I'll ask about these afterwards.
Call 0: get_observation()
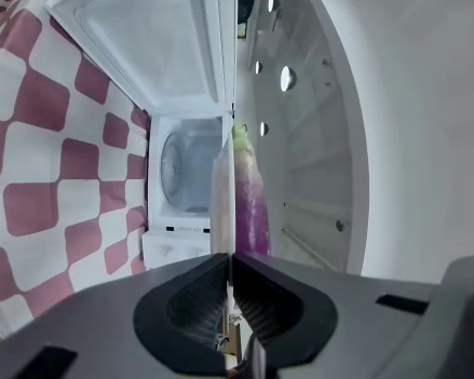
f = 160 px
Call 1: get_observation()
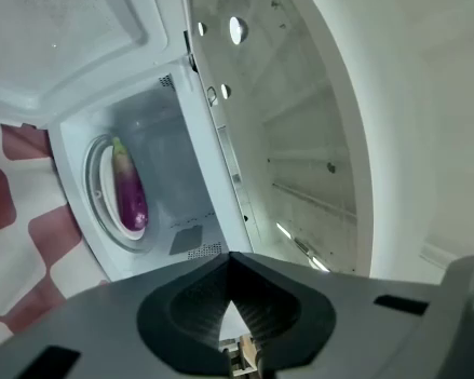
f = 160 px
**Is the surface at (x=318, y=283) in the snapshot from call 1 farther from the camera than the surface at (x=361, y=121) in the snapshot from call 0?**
no

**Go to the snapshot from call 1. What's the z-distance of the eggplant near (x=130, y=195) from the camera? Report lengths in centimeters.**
24.4 cm

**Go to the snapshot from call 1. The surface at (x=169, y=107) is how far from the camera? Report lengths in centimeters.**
32.2 cm

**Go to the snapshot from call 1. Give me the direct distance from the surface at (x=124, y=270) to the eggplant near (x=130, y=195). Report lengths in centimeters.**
12.7 cm

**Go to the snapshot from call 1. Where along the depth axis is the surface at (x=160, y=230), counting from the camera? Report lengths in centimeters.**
39.4 cm

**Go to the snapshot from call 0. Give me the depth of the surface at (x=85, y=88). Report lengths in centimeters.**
17.6 cm

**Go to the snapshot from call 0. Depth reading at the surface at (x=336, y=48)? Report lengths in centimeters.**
122.0 cm

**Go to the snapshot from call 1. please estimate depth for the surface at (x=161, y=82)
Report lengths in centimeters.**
17.1 cm

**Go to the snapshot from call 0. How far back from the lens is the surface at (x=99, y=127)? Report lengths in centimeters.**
23.1 cm

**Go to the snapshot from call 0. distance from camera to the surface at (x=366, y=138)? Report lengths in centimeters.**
116.4 cm

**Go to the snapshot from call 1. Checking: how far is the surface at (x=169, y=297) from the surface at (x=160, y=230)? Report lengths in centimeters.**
38.5 cm

